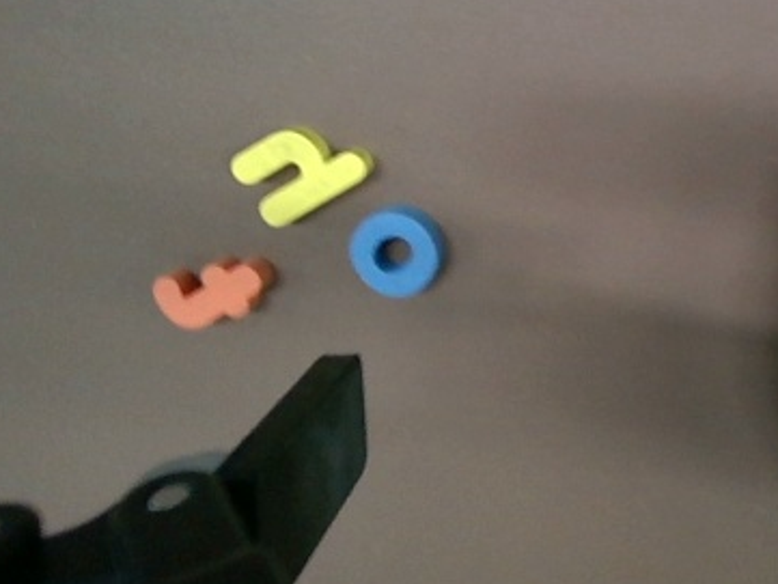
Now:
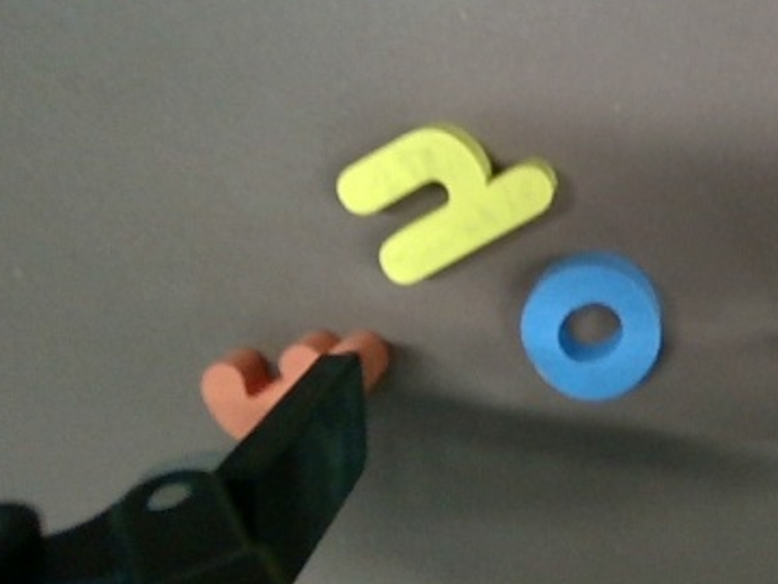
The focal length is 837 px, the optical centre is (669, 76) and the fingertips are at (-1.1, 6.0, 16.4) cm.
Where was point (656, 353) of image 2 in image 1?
[437, 268]
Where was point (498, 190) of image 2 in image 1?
[333, 169]
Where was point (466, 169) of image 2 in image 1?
[311, 155]
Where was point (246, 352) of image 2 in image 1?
[180, 270]
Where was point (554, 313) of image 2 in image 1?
[370, 243]
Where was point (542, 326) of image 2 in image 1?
[362, 251]
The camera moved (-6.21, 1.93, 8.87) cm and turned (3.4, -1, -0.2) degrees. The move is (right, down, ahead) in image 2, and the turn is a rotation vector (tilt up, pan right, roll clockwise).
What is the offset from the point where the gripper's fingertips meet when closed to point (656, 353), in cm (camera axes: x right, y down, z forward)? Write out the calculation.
In image 1: (437, 268)
Lens distortion: small
Without the rotation = (437, 268) rotated by (-3.4, 1, 0.2) degrees = (448, 319)
Shift in x = 448 - 656 = -208 px
Pixels from centre = 448 - 669 = -221 px
Depth = (focal length * move right - pixels from centre * move ahead) / shift = (837 * (-6.21) - (-221) * 8.87) / (-208) = (-5197.77 - (-1960.27)) / (-208) = -3237.5 / (-208) = 15.6 cm
Right of the camera = (x - centre x) * depth / focal length = (656 - 669) * 15.6 / 837 = -0.2 cm
Down from the camera = (y - centre y) * depth / focal length = (353 - 76) * 15.6 / 837 = 5.2 cm
Offset = (right, down, depth) - fingertips = (-0.2, 5.2, 15.6) - (-1.1, 6.0, 16.4) = (0.9, -0.8, -0.8) cm
Is that point where the fingertips would close? yes
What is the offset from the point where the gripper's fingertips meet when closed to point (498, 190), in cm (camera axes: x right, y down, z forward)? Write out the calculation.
In image 1: (333, 169)
Lens distortion: small
Without the rotation = (333, 169) rotated by (-3.4, 1, 0.2) degrees = (347, 218)
Shift in x = 347 - 498 = -151 px
Pixels from centre = 347 - 669 = -322 px
Depth = (focal length * move right - pixels from centre * move ahead) / shift = (837 * (-6.21) - (-322) * 8.87) / (-151) = (-5197.77 - (-2856.14)) / (-151) = -2341.63 / (-151) = 15.5 cm
Right of the camera = (x - centre x) * depth / focal length = (498 - 669) * 15.5 / 837 = -3.2 cm
Down from the camera = (y - centre y) * depth / focal length = (190 - 76) * 15.5 / 837 = 2.1 cm
Offset = (right, down, depth) - fingertips = (-3.2, 2.1, 15.5) - (-1.1, 6.0, 16.4) = (-2.1, -3.9, -0.9) cm
Is that point where the fingertips would close? no
